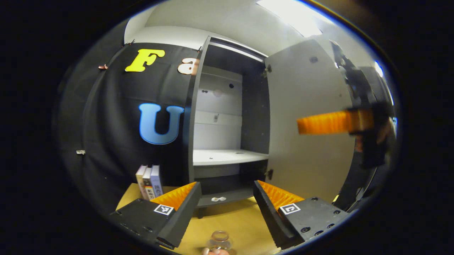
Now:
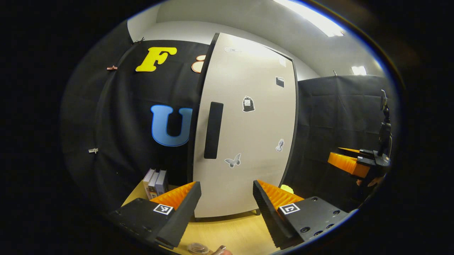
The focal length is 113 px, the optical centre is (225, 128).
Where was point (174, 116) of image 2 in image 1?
[162, 114]
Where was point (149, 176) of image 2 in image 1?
[142, 170]
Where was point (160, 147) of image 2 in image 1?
[149, 146]
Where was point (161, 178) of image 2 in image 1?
[155, 171]
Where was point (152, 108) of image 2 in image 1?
[140, 106]
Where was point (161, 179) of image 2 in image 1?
[156, 172]
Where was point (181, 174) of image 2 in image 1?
[172, 173]
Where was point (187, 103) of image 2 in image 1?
[174, 101]
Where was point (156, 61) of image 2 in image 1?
[146, 62]
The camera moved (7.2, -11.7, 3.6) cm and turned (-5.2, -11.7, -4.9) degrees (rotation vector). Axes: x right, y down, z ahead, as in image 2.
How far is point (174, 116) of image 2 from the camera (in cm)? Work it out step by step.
Same point in image 1: (162, 114)
Lens distortion: too large to triangulate
Depth by eye ≈ 70.3 cm
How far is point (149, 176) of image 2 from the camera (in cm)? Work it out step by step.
Same point in image 1: (142, 170)
Lens distortion: too large to triangulate
Depth by eye ≈ 40.9 cm
